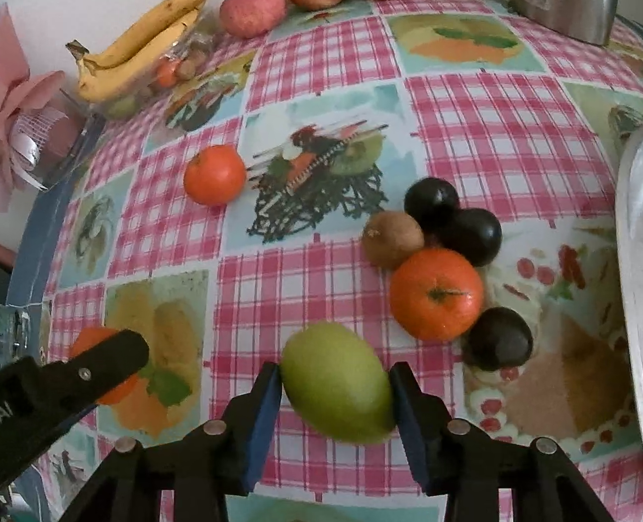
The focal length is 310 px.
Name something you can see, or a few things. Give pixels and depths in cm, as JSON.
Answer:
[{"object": "glossy tangerine", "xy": [435, 293], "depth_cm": 10.0}, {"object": "fuzzy brown kiwi", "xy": [393, 238], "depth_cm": 12.0}, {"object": "green mango", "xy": [337, 382], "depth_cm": 9.4}]

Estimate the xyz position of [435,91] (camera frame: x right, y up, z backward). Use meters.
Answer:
(0.073, 0.114, -0.169)

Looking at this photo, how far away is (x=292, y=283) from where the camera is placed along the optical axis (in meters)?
0.151

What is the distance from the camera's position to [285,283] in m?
0.152

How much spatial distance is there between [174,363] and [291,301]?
83mm

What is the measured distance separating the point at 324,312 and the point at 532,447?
0.104 meters

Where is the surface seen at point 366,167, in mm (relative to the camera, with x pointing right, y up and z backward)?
(24, 52, -162)

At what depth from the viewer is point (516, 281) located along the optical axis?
0.117m

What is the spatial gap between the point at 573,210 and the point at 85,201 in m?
0.439

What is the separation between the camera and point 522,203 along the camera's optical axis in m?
0.128

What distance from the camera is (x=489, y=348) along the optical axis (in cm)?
9.7

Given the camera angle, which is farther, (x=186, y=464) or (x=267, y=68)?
(x=267, y=68)

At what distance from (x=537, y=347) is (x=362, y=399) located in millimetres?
82

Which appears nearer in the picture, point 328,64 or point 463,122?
point 463,122

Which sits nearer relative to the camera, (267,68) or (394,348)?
(394,348)

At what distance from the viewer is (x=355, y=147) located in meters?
0.169

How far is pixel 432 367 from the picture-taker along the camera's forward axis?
11.7 cm

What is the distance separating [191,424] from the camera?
139 millimetres
